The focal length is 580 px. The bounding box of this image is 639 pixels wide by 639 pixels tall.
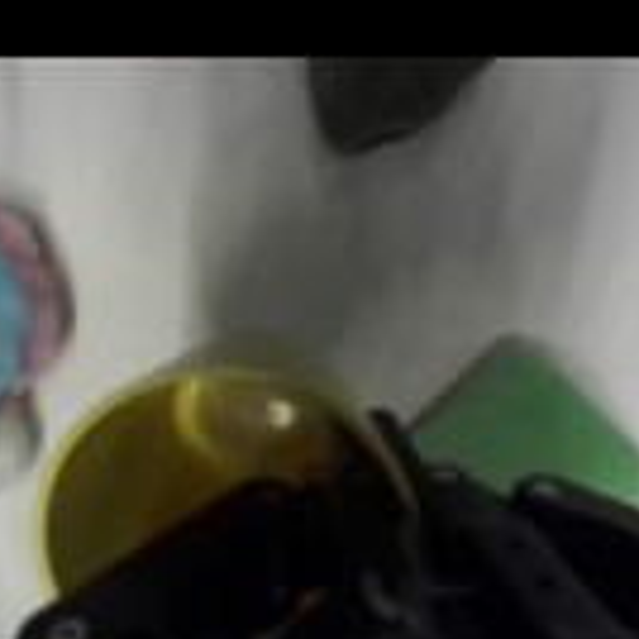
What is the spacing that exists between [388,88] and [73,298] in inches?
5.76

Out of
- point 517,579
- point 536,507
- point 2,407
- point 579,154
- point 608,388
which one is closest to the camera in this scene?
point 517,579

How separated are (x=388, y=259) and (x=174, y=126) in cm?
9.9

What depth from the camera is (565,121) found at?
23.5 centimetres

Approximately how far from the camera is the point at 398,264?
24.2 cm

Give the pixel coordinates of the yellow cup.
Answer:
(164, 503)

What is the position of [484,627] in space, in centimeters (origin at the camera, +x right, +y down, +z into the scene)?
(2.4, 4.6, 8.5)

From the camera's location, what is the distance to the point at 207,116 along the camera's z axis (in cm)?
22.4

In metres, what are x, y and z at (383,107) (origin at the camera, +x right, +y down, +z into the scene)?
(0.021, -0.071, 0.201)

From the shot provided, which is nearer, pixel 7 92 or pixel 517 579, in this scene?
pixel 517 579

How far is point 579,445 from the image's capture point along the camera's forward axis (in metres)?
0.23

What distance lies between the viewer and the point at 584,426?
229 mm

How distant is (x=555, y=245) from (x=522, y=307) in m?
0.03

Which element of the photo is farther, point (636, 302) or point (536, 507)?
point (636, 302)

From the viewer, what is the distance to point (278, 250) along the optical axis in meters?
0.24

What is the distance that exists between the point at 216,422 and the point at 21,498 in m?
0.14

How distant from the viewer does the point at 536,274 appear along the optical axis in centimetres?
24.7

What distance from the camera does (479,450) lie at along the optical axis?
0.23m
